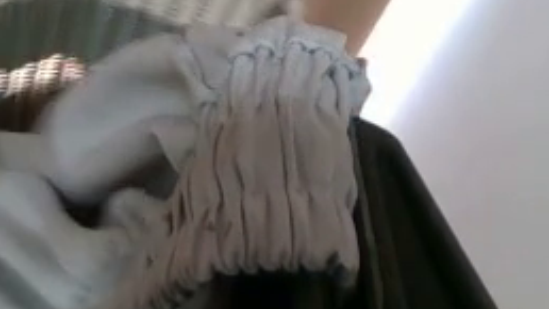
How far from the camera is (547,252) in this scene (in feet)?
2.828

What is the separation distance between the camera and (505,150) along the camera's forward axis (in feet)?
3.185

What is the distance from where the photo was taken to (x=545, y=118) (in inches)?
35.92

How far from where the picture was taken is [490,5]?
103.0cm

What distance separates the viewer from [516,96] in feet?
3.181

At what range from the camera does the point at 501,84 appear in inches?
39.16

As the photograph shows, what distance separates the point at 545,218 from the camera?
2.863 ft

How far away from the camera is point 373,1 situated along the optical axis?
115.2 centimetres

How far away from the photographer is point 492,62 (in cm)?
101.4
